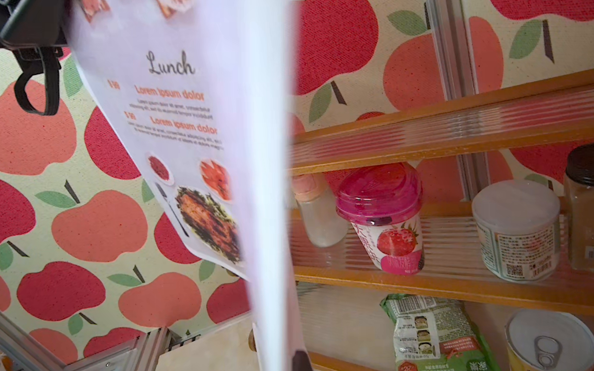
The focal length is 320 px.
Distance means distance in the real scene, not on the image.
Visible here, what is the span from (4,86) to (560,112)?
725 millimetres

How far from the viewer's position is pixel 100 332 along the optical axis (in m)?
0.72

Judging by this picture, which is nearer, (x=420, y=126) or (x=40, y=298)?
(x=420, y=126)

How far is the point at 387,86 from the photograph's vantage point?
1.809ft

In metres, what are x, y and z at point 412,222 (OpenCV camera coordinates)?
(0.119, 0.036, 0.334)

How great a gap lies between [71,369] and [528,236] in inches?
37.29

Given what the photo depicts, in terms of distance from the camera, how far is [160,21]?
0.322ft

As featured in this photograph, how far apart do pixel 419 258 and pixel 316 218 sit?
151mm

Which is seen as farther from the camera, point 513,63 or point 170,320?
point 170,320

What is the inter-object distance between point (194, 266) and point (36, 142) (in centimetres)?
35.0

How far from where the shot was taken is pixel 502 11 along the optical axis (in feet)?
1.40

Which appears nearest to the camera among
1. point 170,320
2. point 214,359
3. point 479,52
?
point 479,52

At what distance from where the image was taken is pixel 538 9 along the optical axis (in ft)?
1.23

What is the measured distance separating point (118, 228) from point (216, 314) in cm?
28.7

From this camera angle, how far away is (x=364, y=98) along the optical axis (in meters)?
0.56

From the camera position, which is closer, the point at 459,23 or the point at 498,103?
the point at 498,103

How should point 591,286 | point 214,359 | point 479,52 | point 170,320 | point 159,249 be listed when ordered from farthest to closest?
1. point 170,320
2. point 159,249
3. point 214,359
4. point 479,52
5. point 591,286

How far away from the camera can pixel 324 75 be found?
0.53 metres

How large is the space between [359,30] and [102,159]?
48.1 centimetres

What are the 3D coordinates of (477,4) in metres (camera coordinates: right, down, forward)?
(0.255, -0.239, 0.464)

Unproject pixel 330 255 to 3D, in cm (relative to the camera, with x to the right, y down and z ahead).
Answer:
(4.9, 9.7, 47.4)

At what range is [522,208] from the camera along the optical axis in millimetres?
303

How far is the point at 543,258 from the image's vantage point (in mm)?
303
